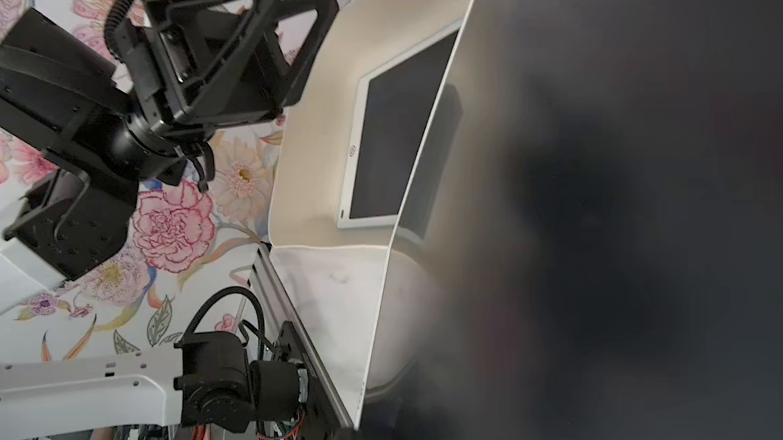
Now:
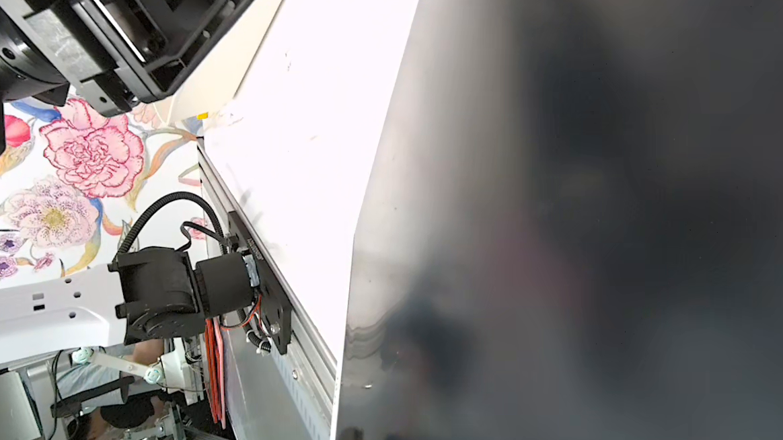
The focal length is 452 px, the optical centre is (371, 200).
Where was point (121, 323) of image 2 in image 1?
[177, 396]
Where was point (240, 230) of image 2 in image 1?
[294, 342]
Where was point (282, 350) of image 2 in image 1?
out of view
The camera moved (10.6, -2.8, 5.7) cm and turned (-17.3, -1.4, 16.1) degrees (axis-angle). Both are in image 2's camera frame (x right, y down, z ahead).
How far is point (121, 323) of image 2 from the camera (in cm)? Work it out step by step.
In image 1: (177, 396)
Lens distortion: small, but non-square pixels can throw off triangulation
Depth by eye ≈ 43.0 cm
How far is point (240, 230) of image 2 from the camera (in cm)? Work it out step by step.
In image 1: (294, 342)
Lens distortion: small, but non-square pixels can throw off triangulation
Depth by eye ≈ 56.4 cm
